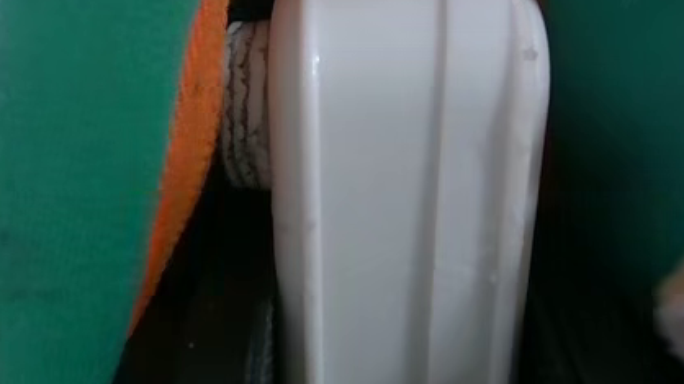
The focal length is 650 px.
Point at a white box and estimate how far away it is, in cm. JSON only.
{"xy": [411, 265], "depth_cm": 6.1}
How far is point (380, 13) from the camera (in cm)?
6.1
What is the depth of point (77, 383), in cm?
6.0
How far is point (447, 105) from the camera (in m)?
0.060
